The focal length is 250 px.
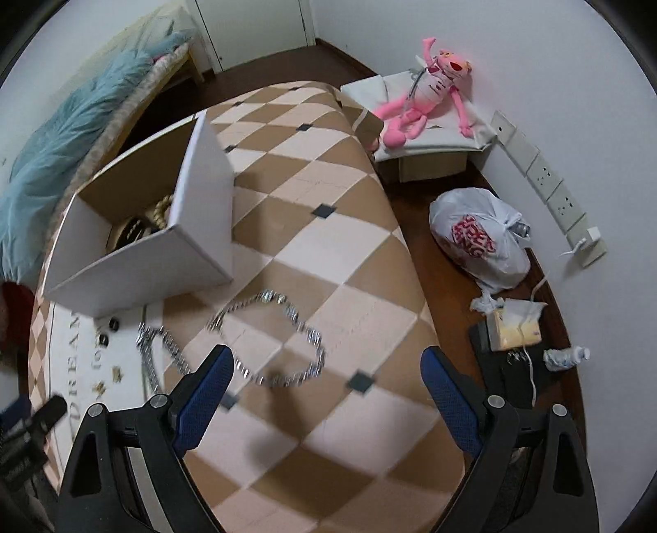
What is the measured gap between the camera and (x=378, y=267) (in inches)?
6.28

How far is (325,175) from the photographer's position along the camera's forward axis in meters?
0.197

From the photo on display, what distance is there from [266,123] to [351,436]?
1.002 ft

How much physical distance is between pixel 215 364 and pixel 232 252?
0.105 m

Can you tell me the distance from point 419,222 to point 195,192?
65.0 centimetres

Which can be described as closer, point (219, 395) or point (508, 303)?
point (219, 395)

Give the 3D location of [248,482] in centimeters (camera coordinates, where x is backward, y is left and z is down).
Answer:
(-11.4, 4.8, 12.7)

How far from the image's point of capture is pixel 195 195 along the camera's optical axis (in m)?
0.128

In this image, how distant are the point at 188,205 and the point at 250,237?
0.218 feet

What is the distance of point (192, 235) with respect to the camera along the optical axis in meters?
0.119

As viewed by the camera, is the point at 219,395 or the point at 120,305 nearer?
the point at 219,395

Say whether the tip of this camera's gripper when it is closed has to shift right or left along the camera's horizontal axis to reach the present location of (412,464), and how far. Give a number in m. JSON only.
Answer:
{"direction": "right", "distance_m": 0.048}

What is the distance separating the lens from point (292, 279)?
6.45 inches

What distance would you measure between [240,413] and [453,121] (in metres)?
0.809

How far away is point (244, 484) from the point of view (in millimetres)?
113

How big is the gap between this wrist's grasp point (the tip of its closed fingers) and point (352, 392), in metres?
0.031

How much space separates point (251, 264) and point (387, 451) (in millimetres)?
149

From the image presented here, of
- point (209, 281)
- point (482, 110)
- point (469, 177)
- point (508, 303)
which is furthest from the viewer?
point (469, 177)

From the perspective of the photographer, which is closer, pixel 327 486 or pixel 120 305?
pixel 327 486

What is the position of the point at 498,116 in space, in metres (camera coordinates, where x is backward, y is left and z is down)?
(-0.443, -0.448, -0.426)

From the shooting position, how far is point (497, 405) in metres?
0.062

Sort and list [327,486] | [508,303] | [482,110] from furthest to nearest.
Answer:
1. [482,110]
2. [508,303]
3. [327,486]

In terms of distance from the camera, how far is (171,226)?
10.4 cm

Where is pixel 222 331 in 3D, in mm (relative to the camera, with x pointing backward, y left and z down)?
(-155, 69, 35)

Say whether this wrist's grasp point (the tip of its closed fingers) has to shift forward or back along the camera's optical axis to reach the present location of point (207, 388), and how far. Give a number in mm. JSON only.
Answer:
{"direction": "back", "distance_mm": 49}

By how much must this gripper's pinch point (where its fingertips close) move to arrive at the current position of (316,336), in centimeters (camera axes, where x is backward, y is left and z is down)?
(-1.8, 0.7, -0.2)

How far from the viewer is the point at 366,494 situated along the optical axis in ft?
0.347
